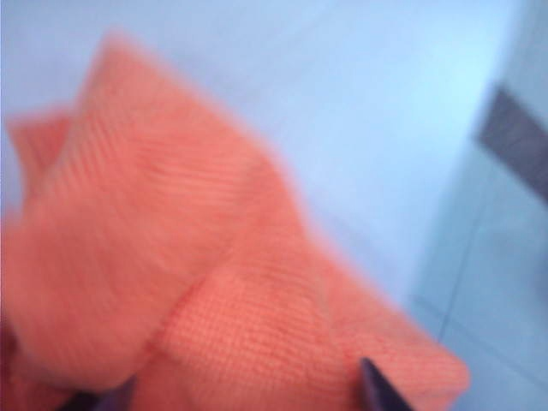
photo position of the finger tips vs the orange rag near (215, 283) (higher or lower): lower
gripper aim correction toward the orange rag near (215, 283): left: 9 mm; up: 10 mm
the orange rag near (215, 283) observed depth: 105 mm
